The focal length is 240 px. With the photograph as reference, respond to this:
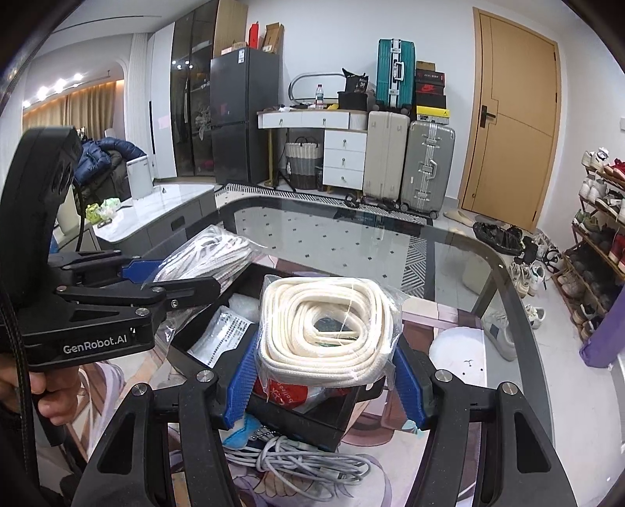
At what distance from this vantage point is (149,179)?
1.007 meters

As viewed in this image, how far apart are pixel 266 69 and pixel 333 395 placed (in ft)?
8.438

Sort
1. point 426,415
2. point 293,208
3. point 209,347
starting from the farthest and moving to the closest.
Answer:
point 293,208 > point 209,347 > point 426,415

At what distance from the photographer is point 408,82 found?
1.265 meters

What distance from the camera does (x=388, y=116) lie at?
55.94 inches

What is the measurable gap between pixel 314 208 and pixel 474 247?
404 mm

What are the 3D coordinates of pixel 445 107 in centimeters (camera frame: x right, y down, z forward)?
(90.4, -120.9, 130.4)

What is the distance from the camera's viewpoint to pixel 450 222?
165.9cm

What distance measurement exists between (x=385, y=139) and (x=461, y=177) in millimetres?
877

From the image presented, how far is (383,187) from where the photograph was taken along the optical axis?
5.784ft

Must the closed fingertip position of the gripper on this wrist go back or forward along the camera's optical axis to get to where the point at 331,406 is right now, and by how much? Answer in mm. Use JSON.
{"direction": "forward", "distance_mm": 52}

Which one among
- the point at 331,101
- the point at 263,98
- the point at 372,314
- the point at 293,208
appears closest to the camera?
the point at 372,314

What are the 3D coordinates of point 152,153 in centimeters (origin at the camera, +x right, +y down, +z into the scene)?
(-235.6, -161.0, 238.4)

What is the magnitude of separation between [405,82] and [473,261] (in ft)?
5.252

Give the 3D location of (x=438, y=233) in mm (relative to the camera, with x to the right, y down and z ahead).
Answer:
(271, -88, 517)

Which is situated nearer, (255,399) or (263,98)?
(255,399)

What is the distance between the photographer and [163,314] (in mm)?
108

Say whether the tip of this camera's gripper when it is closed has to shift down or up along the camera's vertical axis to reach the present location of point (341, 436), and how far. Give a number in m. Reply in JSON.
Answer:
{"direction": "down", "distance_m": 0.061}

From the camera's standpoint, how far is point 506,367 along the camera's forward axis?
0.697 feet

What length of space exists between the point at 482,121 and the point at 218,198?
2463 millimetres

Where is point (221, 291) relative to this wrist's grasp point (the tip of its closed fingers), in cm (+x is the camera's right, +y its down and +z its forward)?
(-7.4, -2.1, 3.1)

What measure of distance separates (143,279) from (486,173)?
2.427 m

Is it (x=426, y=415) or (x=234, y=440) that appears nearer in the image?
(x=426, y=415)

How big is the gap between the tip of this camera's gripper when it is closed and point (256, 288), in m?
0.143

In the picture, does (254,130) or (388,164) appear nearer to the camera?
(388,164)

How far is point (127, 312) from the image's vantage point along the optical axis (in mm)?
79

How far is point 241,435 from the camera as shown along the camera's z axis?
0.439 ft
